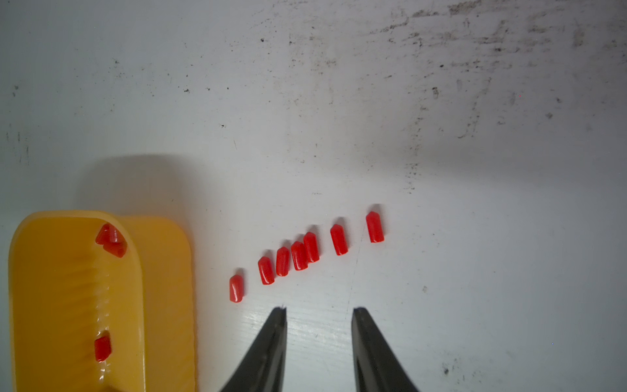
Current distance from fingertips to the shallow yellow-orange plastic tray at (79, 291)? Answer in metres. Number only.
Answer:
0.319
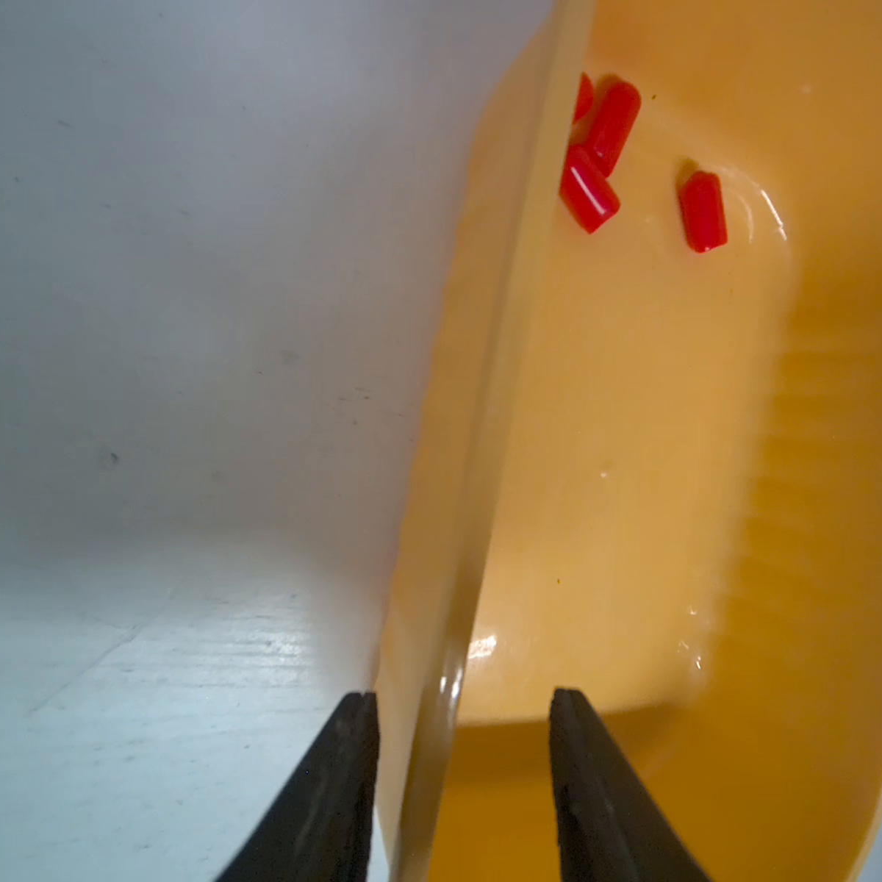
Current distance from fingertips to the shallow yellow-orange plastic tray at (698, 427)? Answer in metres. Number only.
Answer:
0.136
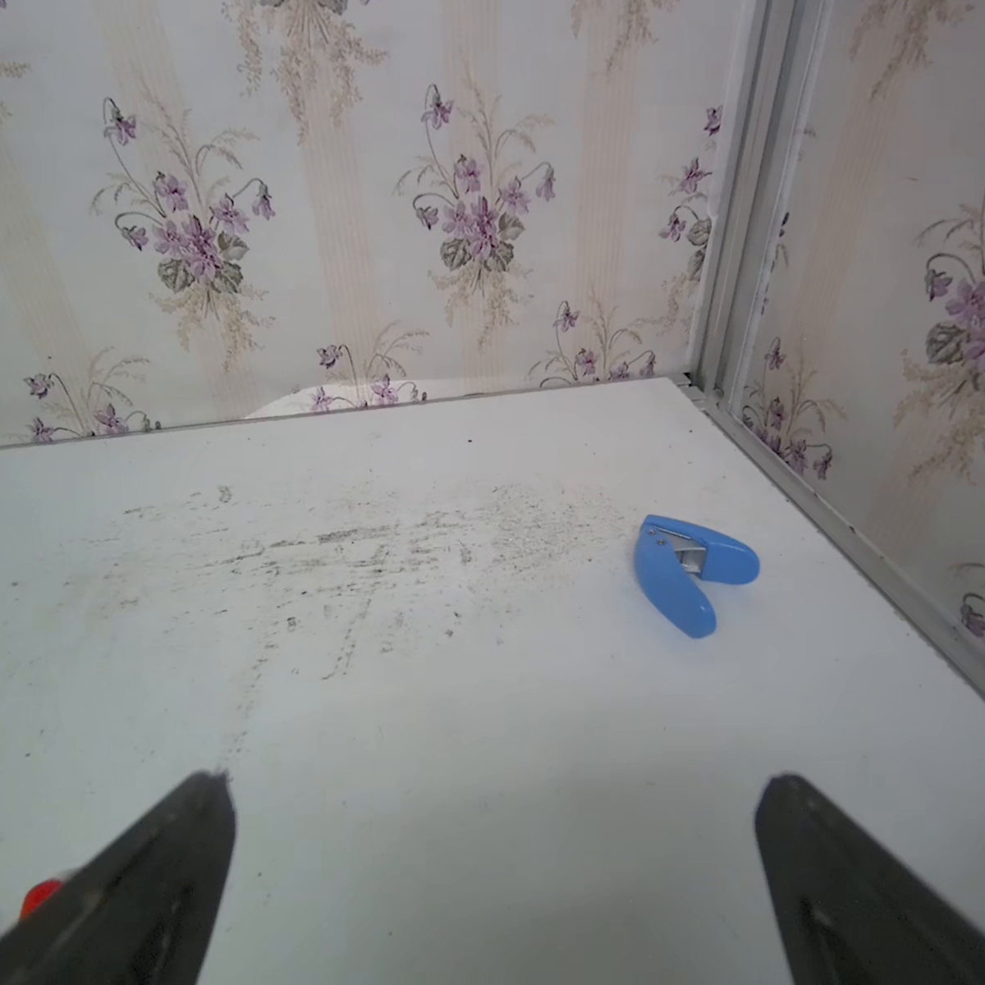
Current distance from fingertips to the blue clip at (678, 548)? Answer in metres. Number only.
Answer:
0.213
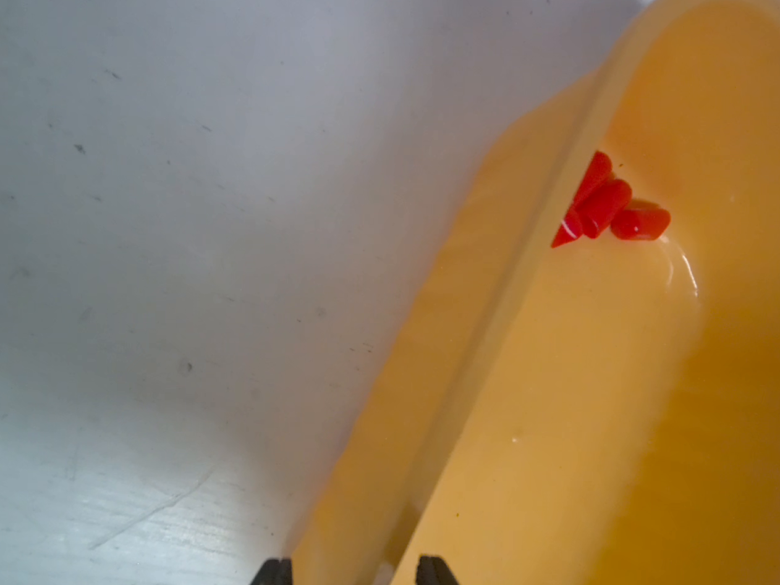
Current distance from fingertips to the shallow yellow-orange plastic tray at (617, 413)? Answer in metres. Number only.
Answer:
0.154
